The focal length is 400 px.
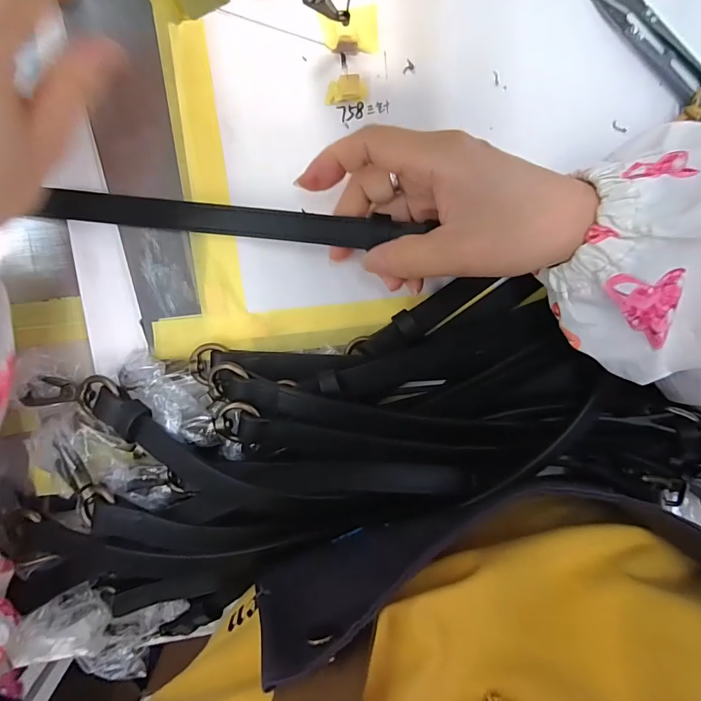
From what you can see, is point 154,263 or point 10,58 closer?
point 10,58

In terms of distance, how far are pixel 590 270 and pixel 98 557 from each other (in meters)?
0.279

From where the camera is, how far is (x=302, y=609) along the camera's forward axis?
0.547 ft

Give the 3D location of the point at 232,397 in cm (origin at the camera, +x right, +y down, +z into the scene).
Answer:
(-6.0, 2.2, 20.6)

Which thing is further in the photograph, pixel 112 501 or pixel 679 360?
pixel 112 501

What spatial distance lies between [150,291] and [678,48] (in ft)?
1.081

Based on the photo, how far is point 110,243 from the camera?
0.207 m

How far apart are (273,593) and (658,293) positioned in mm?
200

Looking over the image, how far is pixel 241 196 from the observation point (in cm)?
21.1

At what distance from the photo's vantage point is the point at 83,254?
0.680 feet

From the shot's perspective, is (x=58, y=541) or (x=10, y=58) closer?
(x=10, y=58)

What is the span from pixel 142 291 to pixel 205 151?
0.271 ft

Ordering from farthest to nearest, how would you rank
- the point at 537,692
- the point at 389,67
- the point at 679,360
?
the point at 389,67 → the point at 679,360 → the point at 537,692

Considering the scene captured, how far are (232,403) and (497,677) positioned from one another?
0.515ft

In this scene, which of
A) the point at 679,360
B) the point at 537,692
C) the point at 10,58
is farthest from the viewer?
the point at 679,360

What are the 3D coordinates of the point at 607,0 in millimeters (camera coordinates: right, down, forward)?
(146, -199, 210)

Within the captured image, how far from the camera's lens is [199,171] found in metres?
0.205

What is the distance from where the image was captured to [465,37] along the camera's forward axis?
20.7 cm

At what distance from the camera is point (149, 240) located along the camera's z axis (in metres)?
0.209

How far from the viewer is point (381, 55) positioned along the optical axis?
205mm

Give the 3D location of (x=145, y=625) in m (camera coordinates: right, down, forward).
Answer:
(-0.118, 0.155, 0.243)

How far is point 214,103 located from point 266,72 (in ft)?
0.109

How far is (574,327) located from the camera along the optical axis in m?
0.192
